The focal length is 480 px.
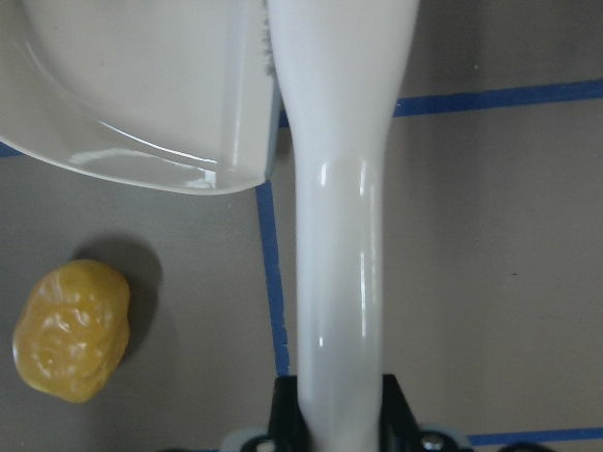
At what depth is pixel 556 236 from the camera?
29.4cm

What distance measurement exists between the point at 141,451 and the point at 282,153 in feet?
0.83

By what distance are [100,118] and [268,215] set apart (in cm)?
11.2

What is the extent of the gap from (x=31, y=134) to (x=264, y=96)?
0.414 ft

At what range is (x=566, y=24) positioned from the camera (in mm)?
255

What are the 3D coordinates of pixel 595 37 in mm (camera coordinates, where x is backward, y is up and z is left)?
(-257, 102, -159)

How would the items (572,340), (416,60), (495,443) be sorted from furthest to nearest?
(495,443) > (572,340) > (416,60)

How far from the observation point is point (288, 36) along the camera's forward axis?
0.12m

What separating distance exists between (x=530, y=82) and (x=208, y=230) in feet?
0.68

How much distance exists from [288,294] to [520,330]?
156 millimetres

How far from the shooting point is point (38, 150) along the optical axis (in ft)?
0.84

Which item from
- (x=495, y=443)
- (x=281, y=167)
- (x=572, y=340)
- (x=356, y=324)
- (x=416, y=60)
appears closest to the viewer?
(x=356, y=324)

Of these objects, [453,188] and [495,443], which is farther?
[495,443]

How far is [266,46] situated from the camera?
0.25 m

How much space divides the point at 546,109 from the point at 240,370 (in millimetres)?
255

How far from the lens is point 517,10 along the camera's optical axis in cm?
25.4

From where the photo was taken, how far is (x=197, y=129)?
276 millimetres

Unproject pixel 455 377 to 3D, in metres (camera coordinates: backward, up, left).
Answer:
(-0.329, -0.104, -0.106)

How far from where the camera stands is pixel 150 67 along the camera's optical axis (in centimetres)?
26.5

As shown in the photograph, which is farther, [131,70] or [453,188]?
[453,188]

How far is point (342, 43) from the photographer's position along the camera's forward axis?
11.5 centimetres

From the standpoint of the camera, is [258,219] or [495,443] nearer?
[258,219]

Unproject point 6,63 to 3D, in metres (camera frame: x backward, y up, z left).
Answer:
(-0.251, 0.085, 0.155)
